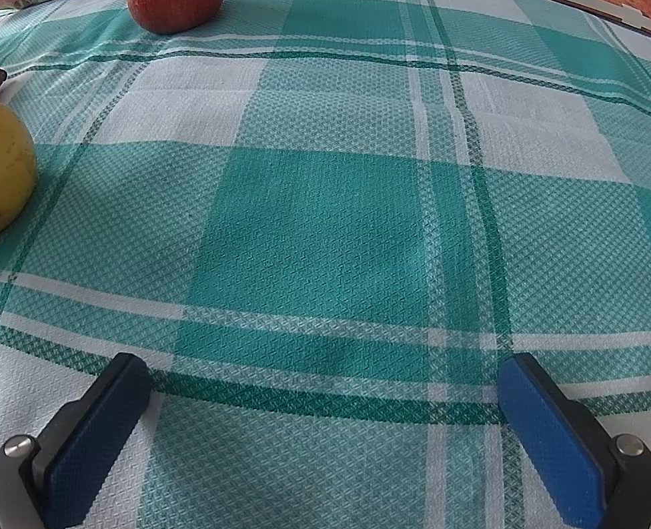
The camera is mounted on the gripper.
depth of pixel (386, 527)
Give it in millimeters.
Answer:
88 mm
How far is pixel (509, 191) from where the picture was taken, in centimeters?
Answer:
14.7 cm
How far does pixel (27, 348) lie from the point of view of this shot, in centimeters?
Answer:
11.1 cm
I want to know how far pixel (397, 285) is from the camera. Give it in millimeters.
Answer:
126 mm
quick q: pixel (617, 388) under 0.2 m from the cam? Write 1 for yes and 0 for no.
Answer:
1
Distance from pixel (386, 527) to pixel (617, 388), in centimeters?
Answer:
8.4 cm
